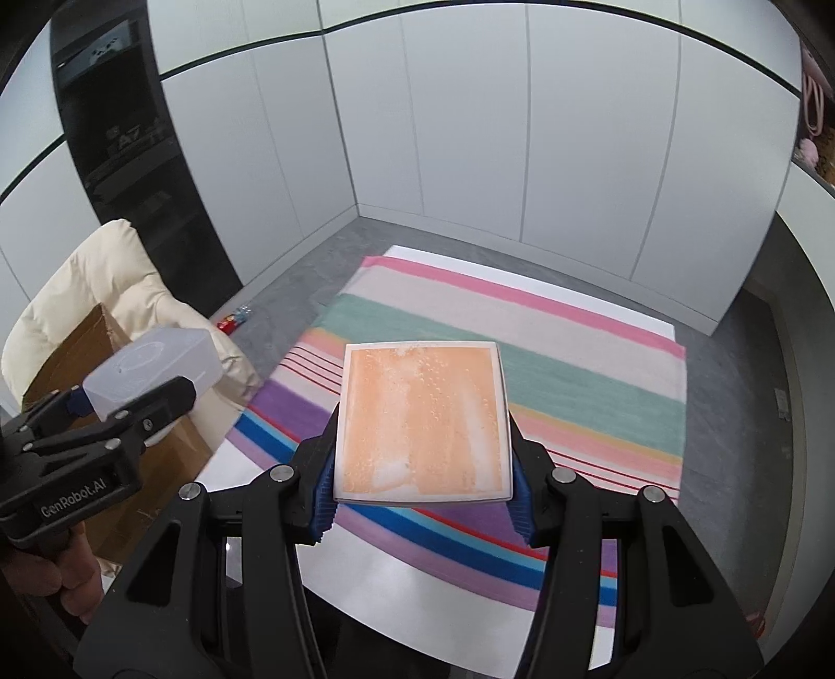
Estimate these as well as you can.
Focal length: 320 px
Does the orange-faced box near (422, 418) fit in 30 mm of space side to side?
no

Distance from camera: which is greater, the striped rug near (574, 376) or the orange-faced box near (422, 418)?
the striped rug

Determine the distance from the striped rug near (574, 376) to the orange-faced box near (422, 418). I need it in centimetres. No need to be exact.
36 cm

